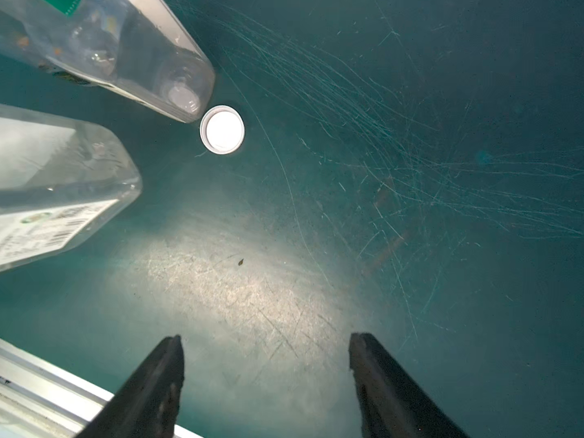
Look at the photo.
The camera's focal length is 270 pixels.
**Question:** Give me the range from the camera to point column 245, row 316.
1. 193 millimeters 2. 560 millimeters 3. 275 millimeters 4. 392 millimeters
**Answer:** 3. 275 millimeters

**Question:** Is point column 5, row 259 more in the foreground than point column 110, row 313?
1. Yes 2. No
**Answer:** 1. Yes

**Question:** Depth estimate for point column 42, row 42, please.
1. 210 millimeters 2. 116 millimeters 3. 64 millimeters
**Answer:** 2. 116 millimeters

